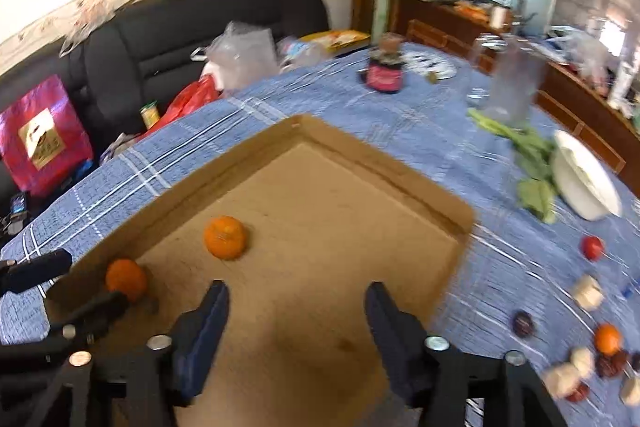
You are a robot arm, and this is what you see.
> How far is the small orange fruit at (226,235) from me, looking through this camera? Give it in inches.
About 8 in.
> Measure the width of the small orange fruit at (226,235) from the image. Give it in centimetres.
Around 3 cm, I'd say.
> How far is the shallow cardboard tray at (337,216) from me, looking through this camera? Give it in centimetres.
24 cm from the camera.
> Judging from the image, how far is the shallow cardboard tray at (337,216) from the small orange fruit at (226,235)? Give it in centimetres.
Straight line: 10 cm.
